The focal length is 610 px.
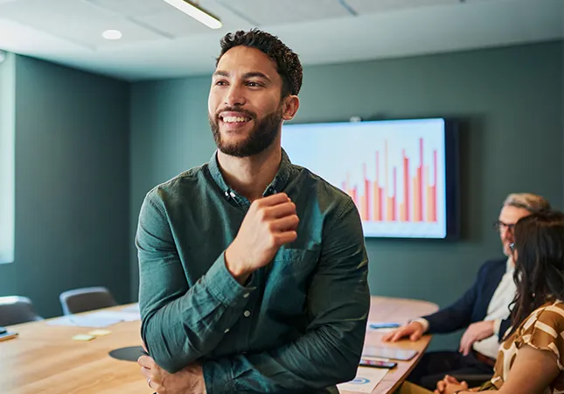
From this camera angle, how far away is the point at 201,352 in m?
1.22

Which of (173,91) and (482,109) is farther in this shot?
(173,91)

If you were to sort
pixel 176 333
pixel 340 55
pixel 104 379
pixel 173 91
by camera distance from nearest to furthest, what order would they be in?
pixel 176 333, pixel 104 379, pixel 340 55, pixel 173 91

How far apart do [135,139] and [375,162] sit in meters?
2.56

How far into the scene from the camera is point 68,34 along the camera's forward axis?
4.46m

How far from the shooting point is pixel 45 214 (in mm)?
5262

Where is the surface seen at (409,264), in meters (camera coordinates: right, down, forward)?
(1.09, 0.58, 5.16)

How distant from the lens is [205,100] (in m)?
5.98

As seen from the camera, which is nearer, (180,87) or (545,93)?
(545,93)

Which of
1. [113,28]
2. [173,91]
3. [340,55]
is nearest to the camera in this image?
[113,28]

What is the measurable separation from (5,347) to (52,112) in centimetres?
317

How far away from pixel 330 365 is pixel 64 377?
123cm

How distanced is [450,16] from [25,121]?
3.49 metres

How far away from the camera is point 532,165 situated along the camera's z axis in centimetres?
479

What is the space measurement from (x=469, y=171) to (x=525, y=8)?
1.47 meters

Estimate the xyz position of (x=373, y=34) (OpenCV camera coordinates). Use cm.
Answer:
(68, -120, 449)

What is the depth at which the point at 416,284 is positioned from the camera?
16.8ft

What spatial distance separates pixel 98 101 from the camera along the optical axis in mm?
5859

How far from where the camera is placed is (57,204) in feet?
17.6

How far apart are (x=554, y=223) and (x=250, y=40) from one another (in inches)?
54.5

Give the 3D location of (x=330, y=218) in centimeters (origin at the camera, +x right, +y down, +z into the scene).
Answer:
(11, 5, 136)

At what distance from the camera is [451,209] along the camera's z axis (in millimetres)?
4938

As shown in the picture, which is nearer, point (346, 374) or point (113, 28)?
point (346, 374)
